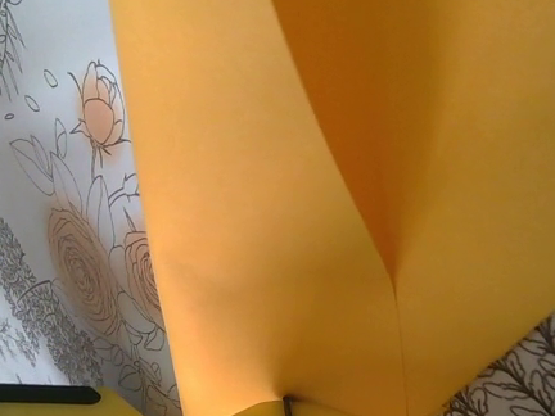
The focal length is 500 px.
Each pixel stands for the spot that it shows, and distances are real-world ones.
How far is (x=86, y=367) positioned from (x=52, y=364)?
0.04 metres

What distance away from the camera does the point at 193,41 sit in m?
0.07

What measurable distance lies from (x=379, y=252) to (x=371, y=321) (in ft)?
0.04

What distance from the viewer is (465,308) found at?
2.33 inches

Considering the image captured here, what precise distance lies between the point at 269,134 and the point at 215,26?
1.7cm

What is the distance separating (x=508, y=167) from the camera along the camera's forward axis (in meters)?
0.05

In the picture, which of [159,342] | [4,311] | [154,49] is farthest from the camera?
[4,311]

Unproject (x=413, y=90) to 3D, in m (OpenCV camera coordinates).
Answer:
(0.015, -0.013, 0.057)

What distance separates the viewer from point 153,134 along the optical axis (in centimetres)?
8.6

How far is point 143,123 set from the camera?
0.286ft

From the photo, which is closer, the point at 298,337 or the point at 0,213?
the point at 298,337

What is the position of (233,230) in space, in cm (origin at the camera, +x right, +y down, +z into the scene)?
(-0.7, 0.4, 8.1)

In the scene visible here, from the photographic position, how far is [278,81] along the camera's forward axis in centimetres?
6.7

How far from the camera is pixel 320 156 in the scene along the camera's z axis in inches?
2.63

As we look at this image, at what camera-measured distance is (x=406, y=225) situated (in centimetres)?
6.2

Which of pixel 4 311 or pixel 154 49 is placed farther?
pixel 4 311

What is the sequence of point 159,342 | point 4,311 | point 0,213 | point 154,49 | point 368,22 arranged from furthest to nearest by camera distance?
point 4,311 > point 0,213 > point 159,342 > point 154,49 > point 368,22

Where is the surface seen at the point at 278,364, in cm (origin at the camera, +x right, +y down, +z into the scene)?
(0.0, 2.7, 8.6)

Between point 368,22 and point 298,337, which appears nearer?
point 368,22

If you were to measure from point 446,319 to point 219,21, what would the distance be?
0.05m

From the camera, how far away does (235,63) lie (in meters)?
0.07

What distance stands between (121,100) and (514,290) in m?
0.08
